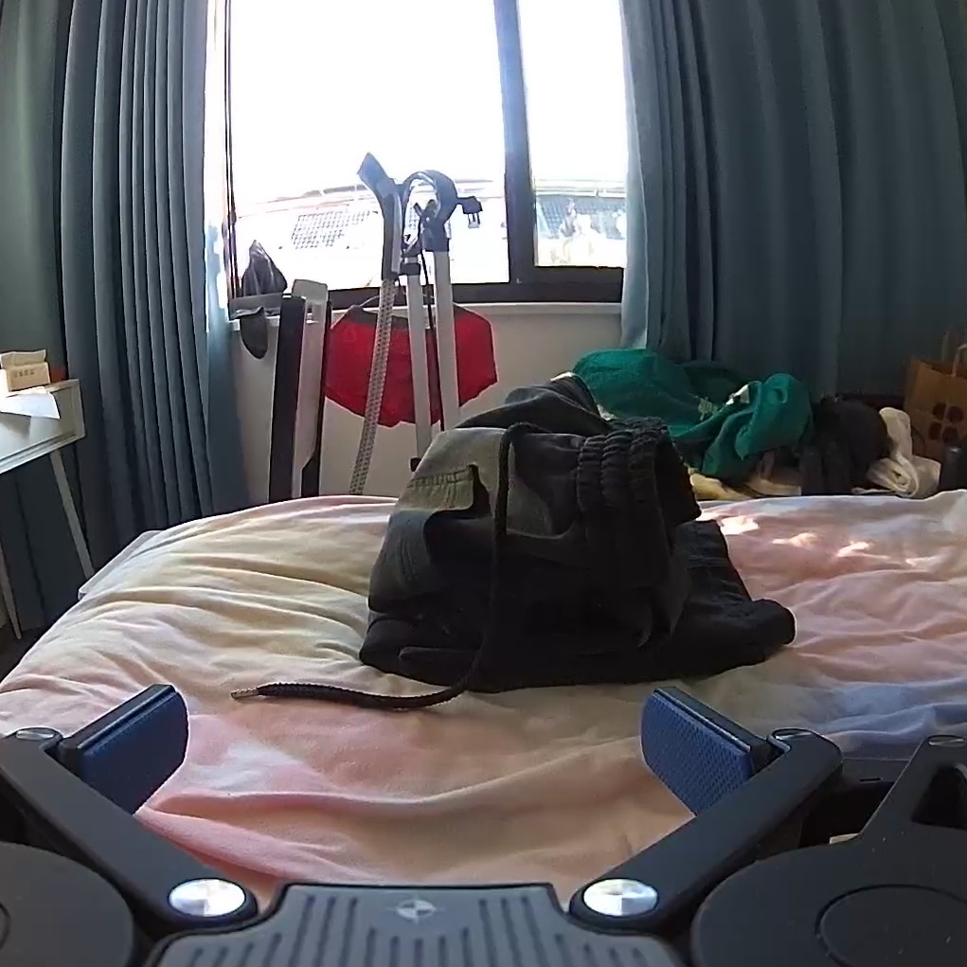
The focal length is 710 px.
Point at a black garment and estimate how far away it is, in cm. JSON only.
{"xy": [548, 549], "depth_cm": 43.7}
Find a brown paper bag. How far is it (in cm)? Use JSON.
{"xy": [954, 400], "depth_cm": 148.6}
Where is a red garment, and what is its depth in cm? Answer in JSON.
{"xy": [349, 357], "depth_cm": 146.3}
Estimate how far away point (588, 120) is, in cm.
177.9
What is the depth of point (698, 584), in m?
0.594
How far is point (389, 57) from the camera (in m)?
1.785
